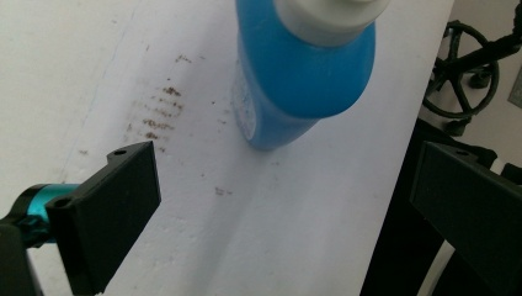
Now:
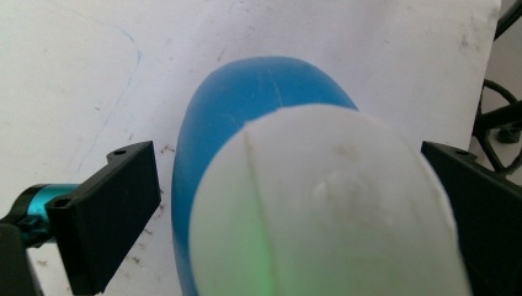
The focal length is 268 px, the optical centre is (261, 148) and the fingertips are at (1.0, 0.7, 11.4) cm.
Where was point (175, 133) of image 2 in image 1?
[191, 44]
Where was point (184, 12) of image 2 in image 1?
out of view
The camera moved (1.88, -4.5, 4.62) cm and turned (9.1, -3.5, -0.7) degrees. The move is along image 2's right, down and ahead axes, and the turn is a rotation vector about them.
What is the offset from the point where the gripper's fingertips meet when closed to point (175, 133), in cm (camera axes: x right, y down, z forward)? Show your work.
Match in image 1: (191, 44)
Lens distortion: small
Corrected for the turn = (191, 44) rotated by (-9.1, 3.5, 0.7) degrees = (212, 91)
Disparity in y = 91 - 133 = -42 px
Pixels from centre = 91 - 148 = -57 px
Depth = (focal length · move down - pixels from centre · move ahead) / disparity = (268 · (-4.5) - (-57) · 4.62) / (-42) = (-1206 - (-263.34)) / (-42) = -942.66 / (-42) = 22.4 cm
Right of the camera = (x - centre x) · depth / focal length = (175 - 261) · 22.4 / 268 = -7.2 cm
Down from the camera = (y - centre y) · depth / focal length = (133 - 148) · 22.4 / 268 = -1.3 cm
From the fingertips = (right, down, depth) - fingertips = (-7.2, -1.3, 22.4) - (1.0, 0.7, 11.4) = (-8.2, -2.0, 11.0) cm
Between the fingers? no
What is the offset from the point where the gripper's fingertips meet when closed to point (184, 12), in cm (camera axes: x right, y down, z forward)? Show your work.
Match in image 1: out of view, so can't triangulate
Depth by eye ≈ 25.1 cm
Right of the camera = (x - centre x) · depth / focal length = (184 - 261) · 25.1 / 268 = -7.2 cm
Down from the camera = (y - centre y) · depth / focal length = (12 - 148) · 25.1 / 268 = -12.7 cm
From the fingertips = (right, down, depth) - fingertips = (-7.2, -12.7, 25.1) - (1.0, 0.7, 11.4) = (-8.2, -13.4, 13.7) cm
Between the fingers? no
